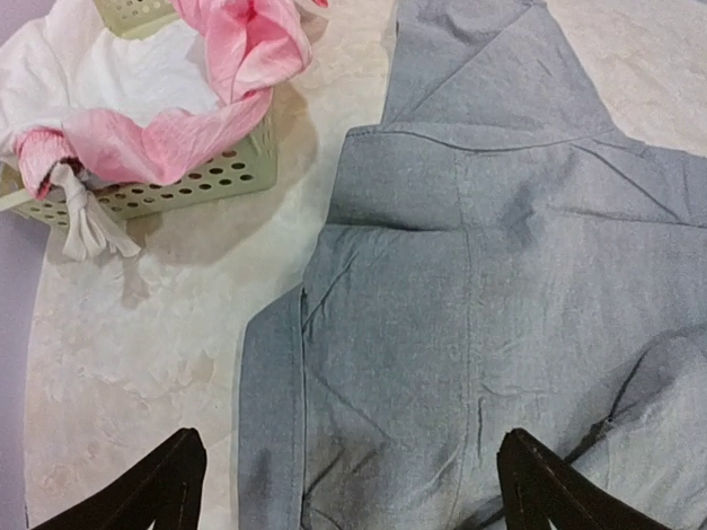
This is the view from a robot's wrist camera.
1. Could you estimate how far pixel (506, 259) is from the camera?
In camera coordinates, pixel (506, 259) has a depth of 8.3 inches.
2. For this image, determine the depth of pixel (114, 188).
The camera is separated from pixel (114, 188) by 8.4 inches.
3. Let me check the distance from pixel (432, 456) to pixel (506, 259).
Straight-line distance, pixel (432, 456) to pixel (506, 259): 4.6 inches.
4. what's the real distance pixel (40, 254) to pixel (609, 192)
In the real scene, pixel (40, 254) and pixel (609, 192) are separated by 18.3 inches, point to point.
